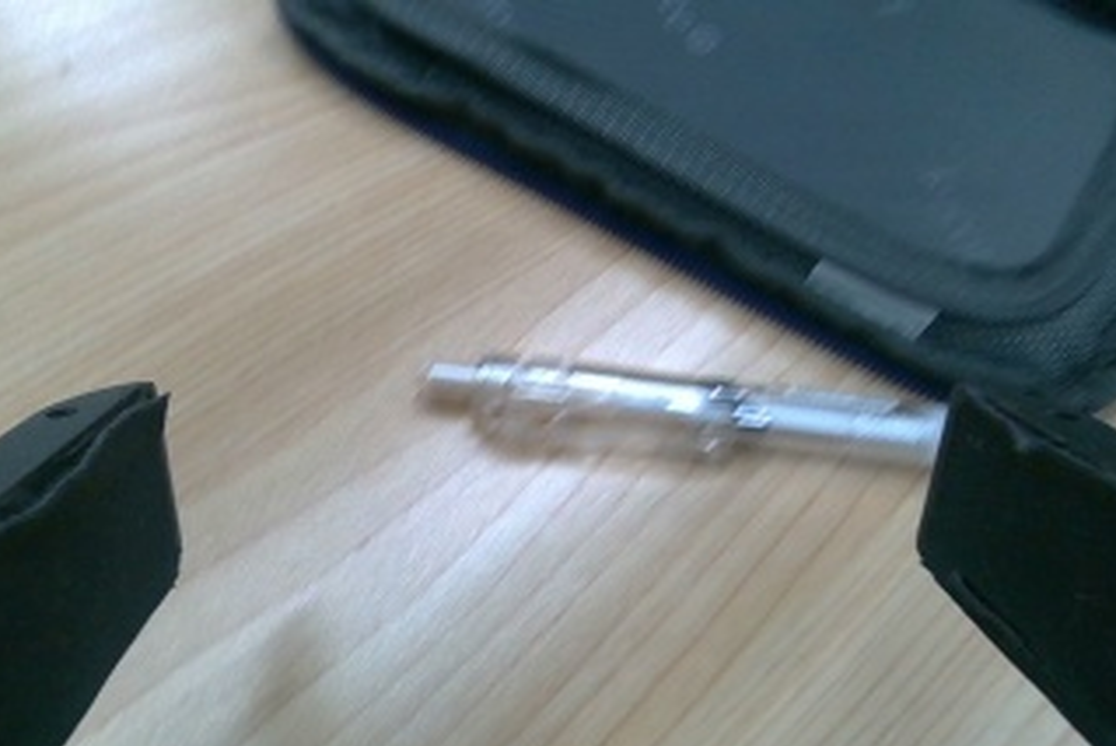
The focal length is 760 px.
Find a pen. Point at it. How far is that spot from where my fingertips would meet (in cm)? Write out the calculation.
Where the fingertips would meet: pixel (568, 434), depth ≈ 11.2 cm
Pen: pixel (544, 404), depth ≈ 14.4 cm
Forward = object depth − fingertip depth = 14.4 − 11.2 = 3.2 cm
Right of the fingertips ≈ -0.2 cm
Down from the fingertips ≈ -0.5 cm
Total distance = √(forward² + right² + down²) = √(3.2² + (-0.2)² + (-0.5)²) = 3.2 cm
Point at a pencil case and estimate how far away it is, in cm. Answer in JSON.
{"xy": [935, 173], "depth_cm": 16.2}
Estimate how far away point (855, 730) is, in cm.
12.7
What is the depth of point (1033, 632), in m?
0.073
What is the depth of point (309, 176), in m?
0.178
